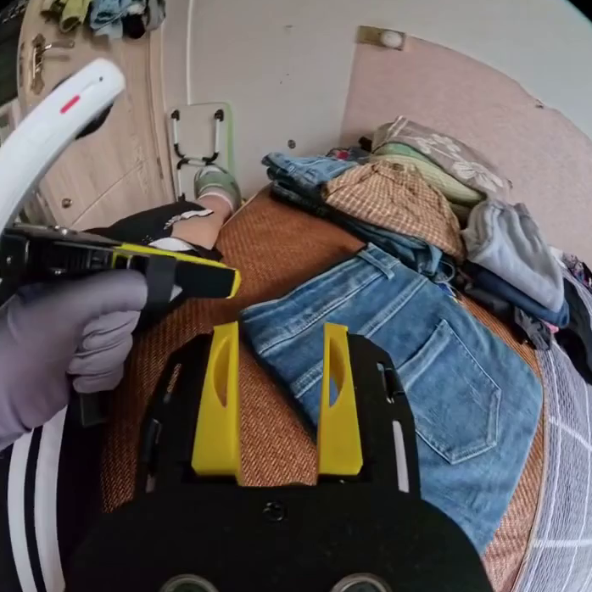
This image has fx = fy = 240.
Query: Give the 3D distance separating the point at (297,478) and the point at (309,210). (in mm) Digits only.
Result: 490
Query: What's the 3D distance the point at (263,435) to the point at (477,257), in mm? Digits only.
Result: 466
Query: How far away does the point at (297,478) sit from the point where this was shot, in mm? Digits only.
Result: 209
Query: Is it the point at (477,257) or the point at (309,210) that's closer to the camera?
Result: point at (477,257)
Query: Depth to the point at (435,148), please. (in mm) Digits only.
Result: 608
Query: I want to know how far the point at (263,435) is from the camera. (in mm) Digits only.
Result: 239
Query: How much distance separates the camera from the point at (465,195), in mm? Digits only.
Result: 572
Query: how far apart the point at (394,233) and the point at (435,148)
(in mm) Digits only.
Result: 466
